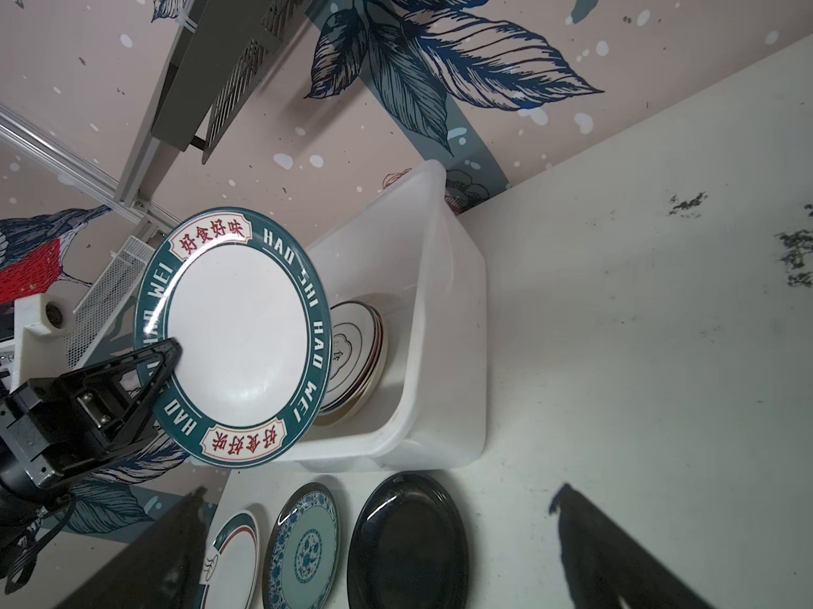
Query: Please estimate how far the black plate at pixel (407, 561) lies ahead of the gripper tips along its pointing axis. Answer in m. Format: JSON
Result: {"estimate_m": 0.142}
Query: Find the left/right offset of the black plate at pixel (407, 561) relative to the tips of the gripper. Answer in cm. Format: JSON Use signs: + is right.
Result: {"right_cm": 2.7}
